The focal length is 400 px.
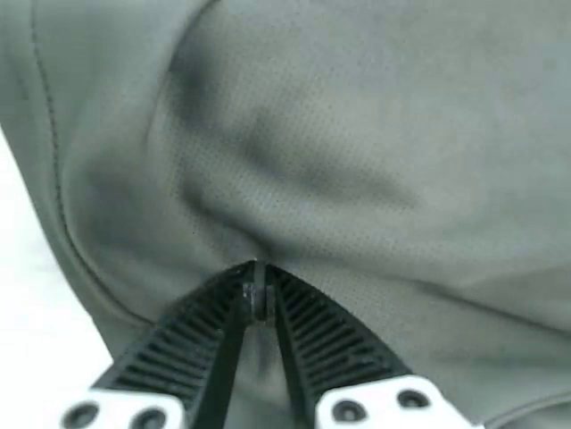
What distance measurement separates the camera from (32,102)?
0.11 metres

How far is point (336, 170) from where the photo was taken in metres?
0.11

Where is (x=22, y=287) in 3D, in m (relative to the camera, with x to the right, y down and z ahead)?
(-0.078, 0.021, 0.120)

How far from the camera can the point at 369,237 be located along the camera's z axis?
116 millimetres

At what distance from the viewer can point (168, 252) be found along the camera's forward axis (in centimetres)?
11.9

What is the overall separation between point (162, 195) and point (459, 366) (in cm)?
11.9

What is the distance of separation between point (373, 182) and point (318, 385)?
0.06m

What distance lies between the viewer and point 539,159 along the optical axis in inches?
4.73

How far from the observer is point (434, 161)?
0.372 feet

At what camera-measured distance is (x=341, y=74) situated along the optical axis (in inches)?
4.06

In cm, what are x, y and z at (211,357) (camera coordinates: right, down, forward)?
(-1.6, 3.1, 8.7)

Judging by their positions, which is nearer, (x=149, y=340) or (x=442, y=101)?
(x=149, y=340)

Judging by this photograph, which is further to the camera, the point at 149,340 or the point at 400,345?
the point at 400,345

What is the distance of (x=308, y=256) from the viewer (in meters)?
0.12

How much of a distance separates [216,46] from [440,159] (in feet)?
0.22

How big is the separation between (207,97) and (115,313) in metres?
0.07

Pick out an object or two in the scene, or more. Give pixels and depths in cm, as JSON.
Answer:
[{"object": "shirt", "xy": [357, 152], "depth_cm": 10.7}]
